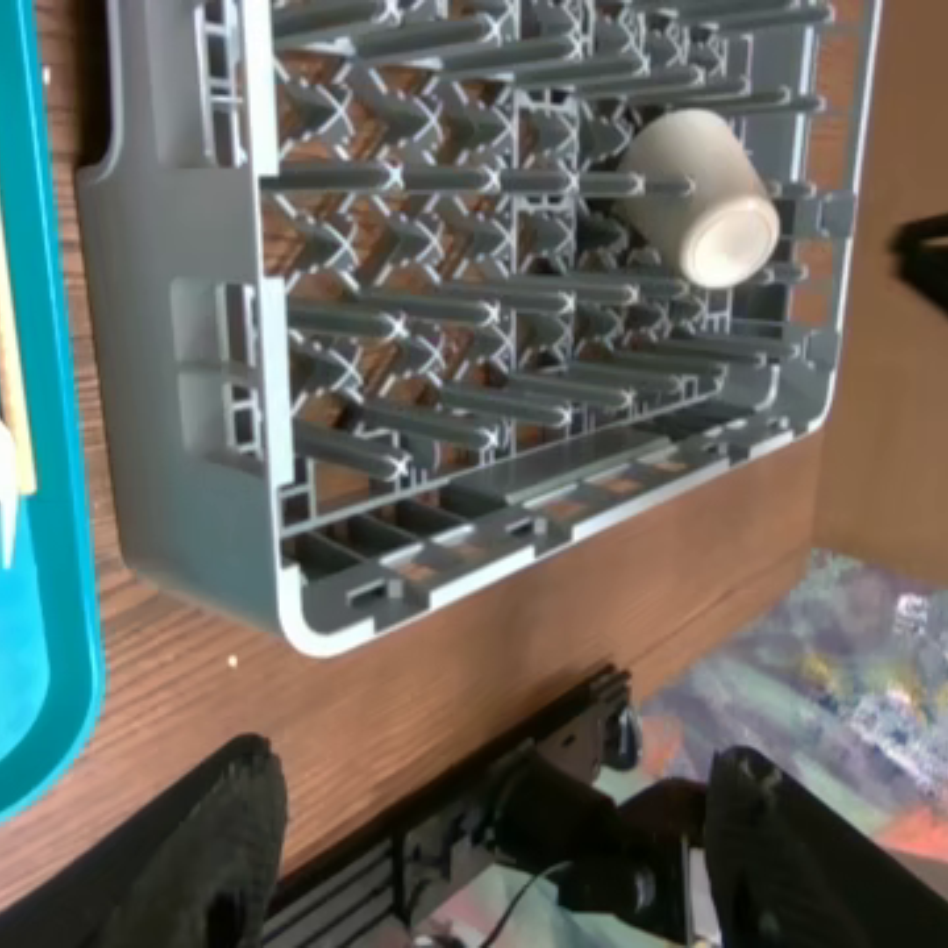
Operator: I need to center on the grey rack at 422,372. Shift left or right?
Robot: Left
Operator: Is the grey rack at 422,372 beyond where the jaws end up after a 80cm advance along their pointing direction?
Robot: No
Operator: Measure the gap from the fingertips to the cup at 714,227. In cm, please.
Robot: 41.0cm
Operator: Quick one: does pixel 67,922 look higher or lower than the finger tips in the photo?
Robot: Lower
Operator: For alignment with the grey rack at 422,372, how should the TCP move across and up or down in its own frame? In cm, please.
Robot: Left 3.8cm; down 7.1cm
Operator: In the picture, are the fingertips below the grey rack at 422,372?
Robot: Yes
